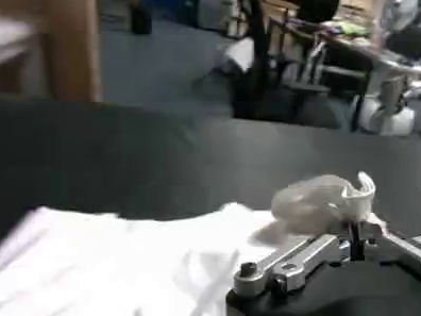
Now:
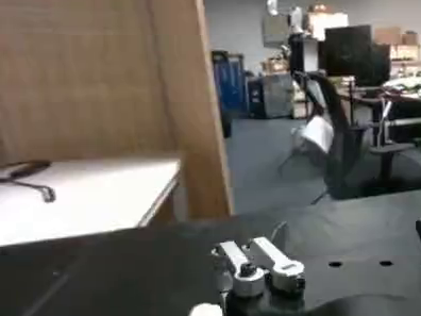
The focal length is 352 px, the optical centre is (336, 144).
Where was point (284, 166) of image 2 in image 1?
[200, 82]
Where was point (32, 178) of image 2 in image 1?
out of view
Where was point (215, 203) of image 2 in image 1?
[80, 90]
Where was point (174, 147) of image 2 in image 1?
[38, 9]
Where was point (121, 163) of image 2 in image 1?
out of view
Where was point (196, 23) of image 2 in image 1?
out of view
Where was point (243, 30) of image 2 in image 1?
out of view
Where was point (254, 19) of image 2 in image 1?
out of view
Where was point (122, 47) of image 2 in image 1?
out of view
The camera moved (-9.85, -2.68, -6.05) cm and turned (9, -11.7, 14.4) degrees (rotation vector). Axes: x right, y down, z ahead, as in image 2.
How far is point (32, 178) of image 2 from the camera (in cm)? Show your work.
Same point in image 1: out of view, so can't triangulate
Depth ≈ 97.8 cm
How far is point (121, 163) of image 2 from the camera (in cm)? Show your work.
Same point in image 1: out of view, so can't triangulate
Depth ≈ 106.8 cm
